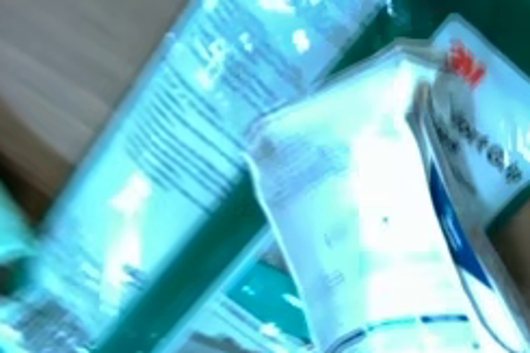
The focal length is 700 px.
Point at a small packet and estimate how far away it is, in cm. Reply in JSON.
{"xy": [409, 297], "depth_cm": 24.0}
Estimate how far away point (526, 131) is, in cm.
24.3
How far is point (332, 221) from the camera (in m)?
0.235
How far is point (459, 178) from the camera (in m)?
0.246
